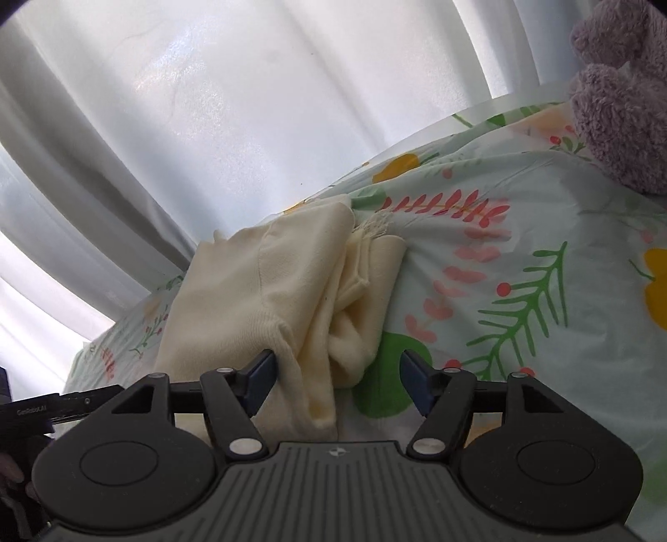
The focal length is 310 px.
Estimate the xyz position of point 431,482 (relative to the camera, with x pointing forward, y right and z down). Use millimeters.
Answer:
(46, 17, 36)

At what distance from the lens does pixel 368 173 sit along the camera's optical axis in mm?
382

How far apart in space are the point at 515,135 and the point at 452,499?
29.0cm

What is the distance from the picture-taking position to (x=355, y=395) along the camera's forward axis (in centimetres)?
19.0

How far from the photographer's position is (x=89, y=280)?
489mm

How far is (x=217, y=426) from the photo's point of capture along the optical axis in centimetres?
6.3

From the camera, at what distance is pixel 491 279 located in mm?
179

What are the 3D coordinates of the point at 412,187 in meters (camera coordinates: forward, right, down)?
(0.275, 0.069, -0.088)

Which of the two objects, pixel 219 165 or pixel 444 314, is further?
pixel 219 165

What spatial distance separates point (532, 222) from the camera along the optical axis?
174 mm

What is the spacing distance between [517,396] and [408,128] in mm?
391

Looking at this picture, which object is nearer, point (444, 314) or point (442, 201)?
point (444, 314)

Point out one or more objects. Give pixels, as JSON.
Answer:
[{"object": "cream garment", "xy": [267, 300]}]

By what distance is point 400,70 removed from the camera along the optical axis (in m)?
0.313

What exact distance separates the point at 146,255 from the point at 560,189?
583mm

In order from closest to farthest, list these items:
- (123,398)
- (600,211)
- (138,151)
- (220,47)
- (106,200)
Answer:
1. (123,398)
2. (600,211)
3. (220,47)
4. (138,151)
5. (106,200)

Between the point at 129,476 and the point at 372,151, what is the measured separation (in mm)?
437

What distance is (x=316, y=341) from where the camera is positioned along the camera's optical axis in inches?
6.08
